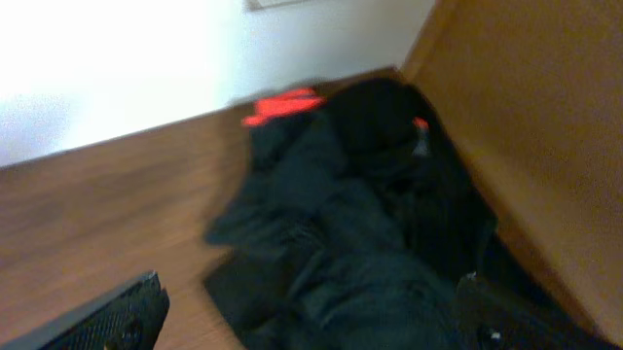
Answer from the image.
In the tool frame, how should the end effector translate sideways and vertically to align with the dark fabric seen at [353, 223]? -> Right by 4.0 cm, then down by 8.8 cm
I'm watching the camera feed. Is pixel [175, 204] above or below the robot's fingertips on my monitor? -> Above
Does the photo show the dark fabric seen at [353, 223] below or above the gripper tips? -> Above
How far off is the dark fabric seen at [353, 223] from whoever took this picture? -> 28.7 cm
